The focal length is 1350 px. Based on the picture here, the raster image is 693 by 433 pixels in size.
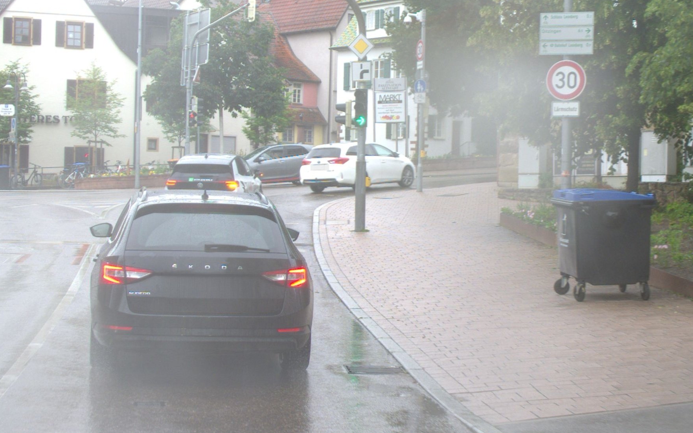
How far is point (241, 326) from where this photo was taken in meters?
9.77

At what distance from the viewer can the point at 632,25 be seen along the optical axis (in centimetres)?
2389

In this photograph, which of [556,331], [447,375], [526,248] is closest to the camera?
[447,375]

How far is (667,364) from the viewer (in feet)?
36.1

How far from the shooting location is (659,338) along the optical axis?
41.5 feet

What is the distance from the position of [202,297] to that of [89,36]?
62640 mm

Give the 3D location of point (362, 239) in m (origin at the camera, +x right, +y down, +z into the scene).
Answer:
(0.31, 0.45, 26.97)

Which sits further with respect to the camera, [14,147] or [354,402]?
[14,147]

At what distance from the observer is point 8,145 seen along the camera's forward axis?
214 ft

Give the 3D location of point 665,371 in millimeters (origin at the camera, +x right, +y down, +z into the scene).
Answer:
(2518, 1214, 10664)

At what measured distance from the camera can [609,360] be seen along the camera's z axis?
11.4 meters

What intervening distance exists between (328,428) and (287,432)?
71 cm

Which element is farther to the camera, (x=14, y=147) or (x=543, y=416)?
(x=14, y=147)

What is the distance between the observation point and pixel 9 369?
35.5 feet

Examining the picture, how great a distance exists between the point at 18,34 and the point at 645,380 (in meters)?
58.8

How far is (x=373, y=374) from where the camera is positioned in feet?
37.1

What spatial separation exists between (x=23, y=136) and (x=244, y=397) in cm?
4687

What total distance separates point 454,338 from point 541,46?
12.5m

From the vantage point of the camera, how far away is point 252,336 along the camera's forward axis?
9.75m

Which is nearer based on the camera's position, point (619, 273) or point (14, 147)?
point (619, 273)

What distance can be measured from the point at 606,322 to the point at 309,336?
5.17 meters

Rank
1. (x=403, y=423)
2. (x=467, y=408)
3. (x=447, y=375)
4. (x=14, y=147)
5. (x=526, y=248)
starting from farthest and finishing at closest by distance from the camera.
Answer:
(x=14, y=147) → (x=526, y=248) → (x=447, y=375) → (x=467, y=408) → (x=403, y=423)

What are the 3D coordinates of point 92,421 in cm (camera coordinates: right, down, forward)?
(-170, 137, 906)
